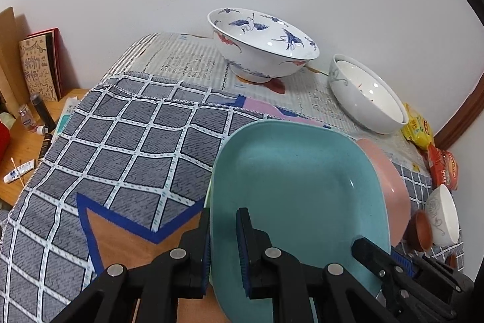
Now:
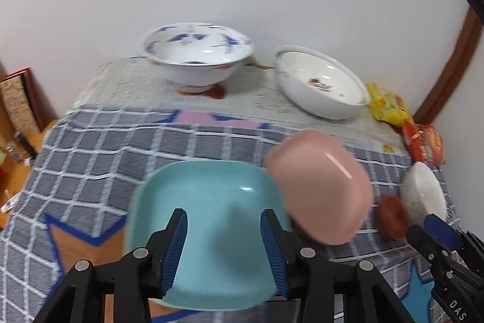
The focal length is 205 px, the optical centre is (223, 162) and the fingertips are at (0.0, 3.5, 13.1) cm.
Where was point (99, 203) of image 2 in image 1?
[159, 188]
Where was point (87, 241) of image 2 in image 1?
[140, 235]
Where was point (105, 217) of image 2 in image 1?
[167, 206]
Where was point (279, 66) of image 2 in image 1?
[339, 73]
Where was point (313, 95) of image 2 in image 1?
[369, 106]
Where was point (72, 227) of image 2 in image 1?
[120, 215]
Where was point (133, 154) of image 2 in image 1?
[200, 135]
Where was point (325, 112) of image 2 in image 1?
[374, 124]
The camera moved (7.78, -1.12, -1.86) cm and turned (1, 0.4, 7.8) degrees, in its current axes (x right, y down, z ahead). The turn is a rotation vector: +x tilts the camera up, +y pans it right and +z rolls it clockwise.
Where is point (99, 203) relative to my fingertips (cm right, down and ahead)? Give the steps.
Match in image 1: (159, 188)
Lens distortion: too large to triangulate
Estimated depth ≈ 17.9 cm
Right of the camera ≈ -12.8 cm
Down from the camera ≈ 4.2 cm
From the fingertips = (right, down, depth) − fingertips = (-12.8, 4.2, 17.9) − (0.0, 3.5, 13.1) = (-12.8, 0.7, 4.8) cm
Is that point where the fingertips would close? no
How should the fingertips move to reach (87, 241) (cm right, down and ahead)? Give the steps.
Match in image 1: (140, 235)
Lens distortion: too large to triangulate
Estimated depth ≈ 15.5 cm
Right of the camera ≈ -13.3 cm
Down from the camera ≈ 7.7 cm
From the fingertips = (right, down, depth) − fingertips = (-13.3, 7.7, 15.5) − (0.0, 3.5, 13.1) = (-13.3, 4.2, 2.4) cm
Is that point where the fingertips would close? no
